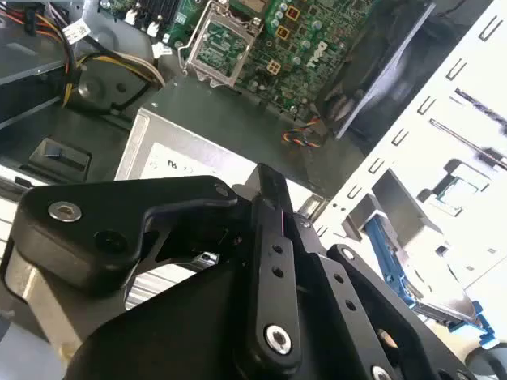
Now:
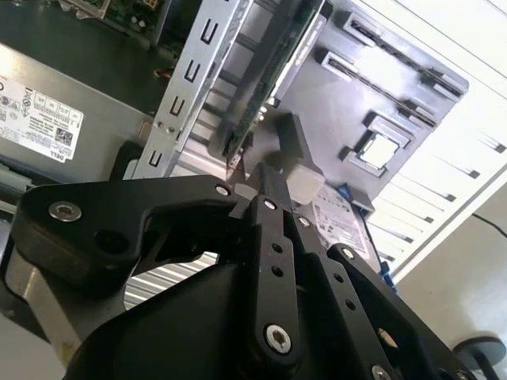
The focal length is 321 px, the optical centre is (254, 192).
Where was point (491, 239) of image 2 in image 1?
out of view
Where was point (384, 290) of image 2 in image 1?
on the gripper
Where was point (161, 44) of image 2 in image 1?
[273, 103]
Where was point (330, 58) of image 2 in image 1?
[431, 118]
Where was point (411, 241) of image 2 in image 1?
[473, 269]
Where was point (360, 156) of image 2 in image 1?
[440, 198]
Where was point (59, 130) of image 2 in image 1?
hidden
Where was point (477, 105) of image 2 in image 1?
out of view
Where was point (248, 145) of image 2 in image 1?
hidden
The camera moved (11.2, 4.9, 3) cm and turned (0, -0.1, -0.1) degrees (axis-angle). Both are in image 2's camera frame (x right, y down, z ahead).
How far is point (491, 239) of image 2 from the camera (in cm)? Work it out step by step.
Match in image 1: out of view, so can't triangulate
Estimated depth ~ 140.1 cm
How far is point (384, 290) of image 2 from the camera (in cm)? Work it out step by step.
Match in image 1: it moves with the camera, so can't triangulate
Estimated depth ~ 10.2 cm
